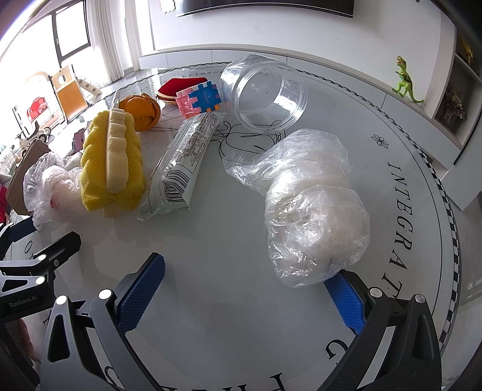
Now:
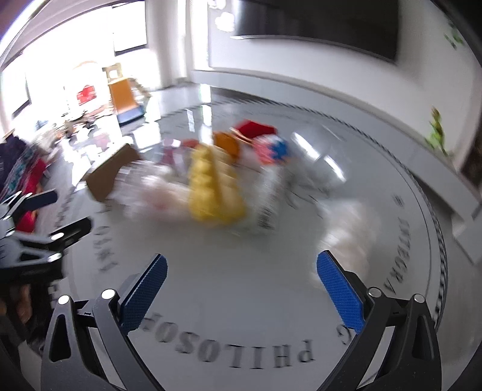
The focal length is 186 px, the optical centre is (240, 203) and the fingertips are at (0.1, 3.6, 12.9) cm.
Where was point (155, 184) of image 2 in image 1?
[50, 176]
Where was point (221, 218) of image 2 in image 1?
[115, 199]
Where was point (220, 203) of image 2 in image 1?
[105, 178]
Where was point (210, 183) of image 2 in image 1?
[89, 153]
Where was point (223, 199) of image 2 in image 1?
[107, 171]
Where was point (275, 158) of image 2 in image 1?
[198, 106]
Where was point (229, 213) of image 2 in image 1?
[121, 190]
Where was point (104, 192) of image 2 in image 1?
[22, 203]
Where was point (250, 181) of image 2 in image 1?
[166, 144]
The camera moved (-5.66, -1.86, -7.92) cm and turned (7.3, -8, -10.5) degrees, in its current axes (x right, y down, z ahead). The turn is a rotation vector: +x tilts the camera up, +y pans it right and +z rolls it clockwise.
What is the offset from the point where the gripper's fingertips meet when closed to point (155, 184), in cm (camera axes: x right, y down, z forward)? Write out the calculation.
Same point in image 1: (50, 176)
Lens distortion: too large to triangulate
Estimated depth ≈ 20.8 cm
Right of the camera ≈ -10.4 cm
Down from the camera ≈ -2.3 cm
From the fingertips = (right, down, depth) − fingertips = (-10.4, -2.3, 20.8) − (0.1, 3.6, 12.9) = (-10.5, -5.9, 7.9) cm
Between the fingers? no
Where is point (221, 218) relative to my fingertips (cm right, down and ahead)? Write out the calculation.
Same point in image 1: (115, 199)
Lens distortion: too large to triangulate
Estimated depth ≈ 20.4 cm
Right of the camera = (x − centre x) × depth ÷ focal length = (221 − 240) × 20.4 ÷ 186 = -2.1 cm
Down from the camera = (y − centre y) × depth ÷ focal length = (218 − 203) × 20.4 ÷ 186 = 1.6 cm
From the fingertips = (right, down, depth) − fingertips = (-2.1, 1.6, 20.4) − (0.1, 3.6, 12.9) = (-2.2, -2.0, 7.5) cm
Between the fingers? no
